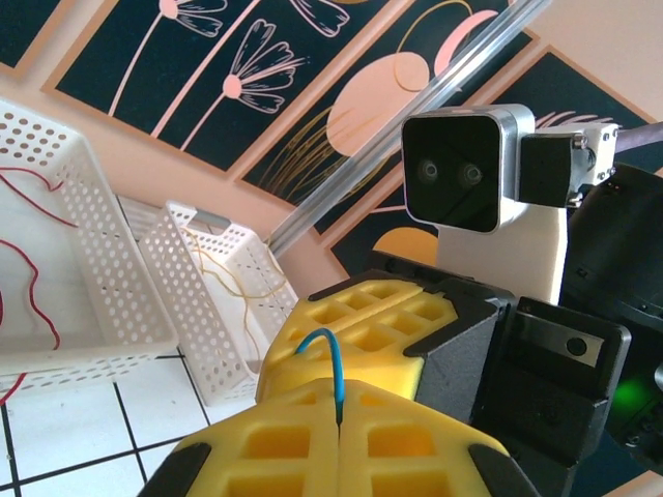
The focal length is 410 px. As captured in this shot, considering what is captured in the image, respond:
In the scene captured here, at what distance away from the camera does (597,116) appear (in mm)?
747

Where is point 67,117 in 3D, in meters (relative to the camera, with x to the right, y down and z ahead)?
(-0.339, -0.173, 0.526)

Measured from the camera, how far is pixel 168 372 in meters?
0.48

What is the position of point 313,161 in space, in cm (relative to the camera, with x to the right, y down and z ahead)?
(-3.4, -19.2, 87.6)

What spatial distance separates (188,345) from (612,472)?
0.65m

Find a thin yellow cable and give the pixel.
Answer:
(220,271)

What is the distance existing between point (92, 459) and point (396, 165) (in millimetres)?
773

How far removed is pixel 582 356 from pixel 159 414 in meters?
0.42

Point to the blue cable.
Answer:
(338, 373)

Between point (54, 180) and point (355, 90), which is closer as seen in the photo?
point (54, 180)

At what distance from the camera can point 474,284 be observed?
0.476 ft

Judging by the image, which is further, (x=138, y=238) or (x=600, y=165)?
(x=138, y=238)

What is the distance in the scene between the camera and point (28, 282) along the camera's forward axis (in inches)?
16.32

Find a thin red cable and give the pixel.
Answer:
(35, 271)

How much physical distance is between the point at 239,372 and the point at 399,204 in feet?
1.85

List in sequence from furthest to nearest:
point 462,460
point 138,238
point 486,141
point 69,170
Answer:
point 138,238 > point 69,170 > point 486,141 > point 462,460

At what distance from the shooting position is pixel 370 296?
0.14 m

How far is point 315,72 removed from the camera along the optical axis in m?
0.69

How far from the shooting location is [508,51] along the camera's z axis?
842mm

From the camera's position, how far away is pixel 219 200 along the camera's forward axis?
80.9 centimetres
